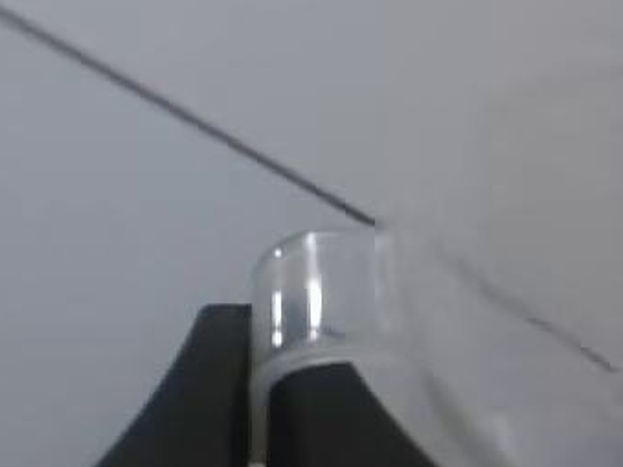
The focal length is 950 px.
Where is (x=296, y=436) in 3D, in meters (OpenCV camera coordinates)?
(-0.001, 0.019, 0.090)

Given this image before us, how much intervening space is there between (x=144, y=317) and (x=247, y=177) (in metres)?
0.07

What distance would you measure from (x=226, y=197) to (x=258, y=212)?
1.5 cm

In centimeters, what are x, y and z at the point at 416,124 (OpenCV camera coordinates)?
(4.8, -5.1, 44.0)

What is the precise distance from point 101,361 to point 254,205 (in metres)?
0.09

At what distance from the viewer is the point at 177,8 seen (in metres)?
0.42

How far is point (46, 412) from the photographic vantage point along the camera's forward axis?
1.301 ft

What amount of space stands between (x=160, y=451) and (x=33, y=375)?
33.0 centimetres

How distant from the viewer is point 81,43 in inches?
16.18

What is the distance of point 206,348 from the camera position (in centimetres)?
10.5

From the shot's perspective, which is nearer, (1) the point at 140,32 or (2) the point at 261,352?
(2) the point at 261,352

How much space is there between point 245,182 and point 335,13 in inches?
3.62

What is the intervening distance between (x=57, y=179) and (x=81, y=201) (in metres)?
0.01

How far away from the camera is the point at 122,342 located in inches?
15.90

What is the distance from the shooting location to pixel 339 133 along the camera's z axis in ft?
1.42

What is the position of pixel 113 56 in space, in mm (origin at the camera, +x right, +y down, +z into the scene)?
(-88, -79, 414)

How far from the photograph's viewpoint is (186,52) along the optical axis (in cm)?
42.1

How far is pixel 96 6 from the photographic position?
0.41 metres

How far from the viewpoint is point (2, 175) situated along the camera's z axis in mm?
401
